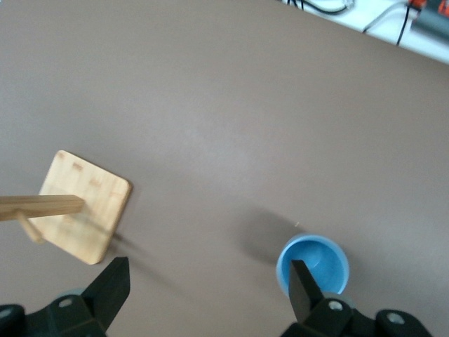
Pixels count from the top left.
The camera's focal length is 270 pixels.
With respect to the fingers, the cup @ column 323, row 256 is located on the right.
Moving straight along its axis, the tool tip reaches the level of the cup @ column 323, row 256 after 23 centimeters.
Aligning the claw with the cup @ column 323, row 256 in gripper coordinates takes 15 centimeters right and 8 centimeters down.
